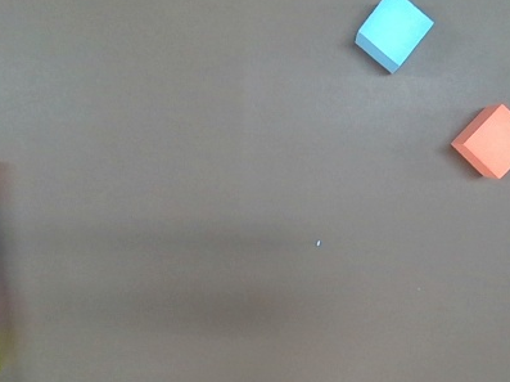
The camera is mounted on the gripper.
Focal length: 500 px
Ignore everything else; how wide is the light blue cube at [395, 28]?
5.9 centimeters
